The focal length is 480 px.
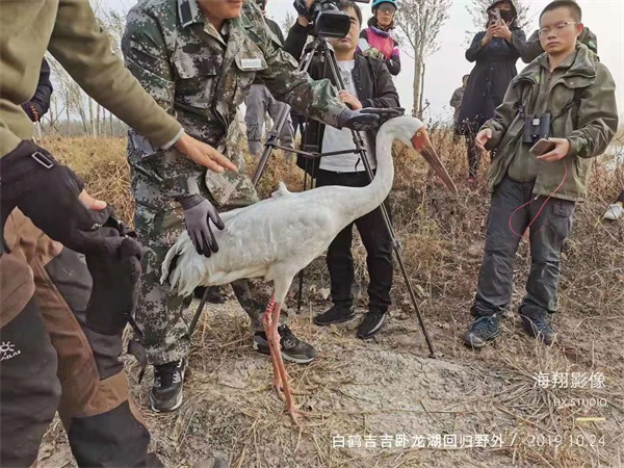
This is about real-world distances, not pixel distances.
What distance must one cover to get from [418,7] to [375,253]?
8811 mm

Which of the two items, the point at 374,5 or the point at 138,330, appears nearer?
the point at 138,330

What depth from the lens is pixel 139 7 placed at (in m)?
2.22

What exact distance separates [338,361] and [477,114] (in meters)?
3.44

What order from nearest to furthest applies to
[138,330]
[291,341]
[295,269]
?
[138,330], [295,269], [291,341]

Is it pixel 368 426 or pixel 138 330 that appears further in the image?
pixel 368 426

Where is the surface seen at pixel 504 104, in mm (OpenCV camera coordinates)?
(1392, -934, 3441)

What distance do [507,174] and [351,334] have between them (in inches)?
63.0

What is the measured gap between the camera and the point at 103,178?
537 centimetres

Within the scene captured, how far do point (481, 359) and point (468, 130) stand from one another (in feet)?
9.24

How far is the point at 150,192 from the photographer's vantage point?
242 cm

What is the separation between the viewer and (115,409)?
162 centimetres

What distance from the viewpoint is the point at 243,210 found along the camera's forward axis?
7.81 ft

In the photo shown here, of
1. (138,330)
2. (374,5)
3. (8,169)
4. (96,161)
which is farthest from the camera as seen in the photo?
(96,161)

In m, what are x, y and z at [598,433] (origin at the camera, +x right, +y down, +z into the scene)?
(1.58, 1.10, 2.63)

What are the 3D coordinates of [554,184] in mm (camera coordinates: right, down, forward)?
(1610, -328, 3162)

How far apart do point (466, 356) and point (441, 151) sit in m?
2.98

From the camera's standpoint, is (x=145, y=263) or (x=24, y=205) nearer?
(x=24, y=205)

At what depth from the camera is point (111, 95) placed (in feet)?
5.15

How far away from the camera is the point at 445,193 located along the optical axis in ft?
17.1

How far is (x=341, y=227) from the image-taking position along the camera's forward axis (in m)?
2.43

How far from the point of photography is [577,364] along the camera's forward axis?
10.5 ft

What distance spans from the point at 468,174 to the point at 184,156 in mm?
3985
